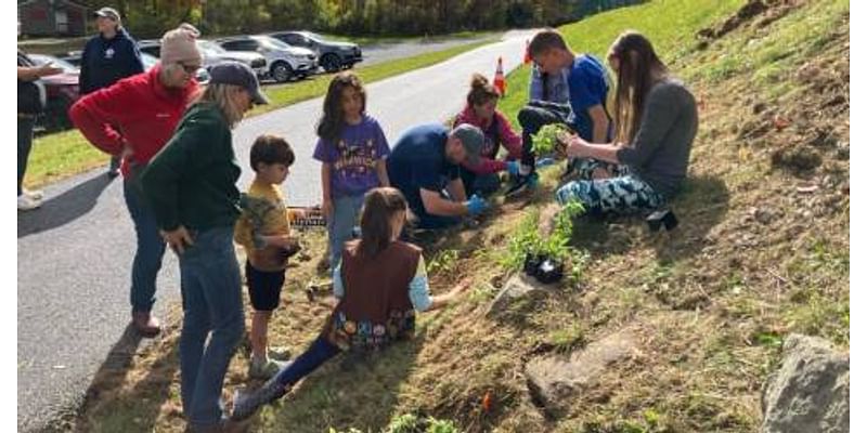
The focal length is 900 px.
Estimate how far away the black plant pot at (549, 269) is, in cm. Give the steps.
Opposite edges: (536, 272), (564, 272)
Real span ≈ 15.0 cm
Span in the image = 564 − 536 = 28 px
Depth = focal length × real span / span in the image = 900 × 15.0 / 28 = 482.1 cm
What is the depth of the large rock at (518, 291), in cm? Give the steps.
Opposite edges: (485, 315), (548, 286)
Real span ≈ 37.4 cm
Span in the image = √((548 − 485)² + (315 − 286)²) = 69 px
Depth = focal length × real span / span in the image = 900 × 37.4 / 69 = 487.8 cm
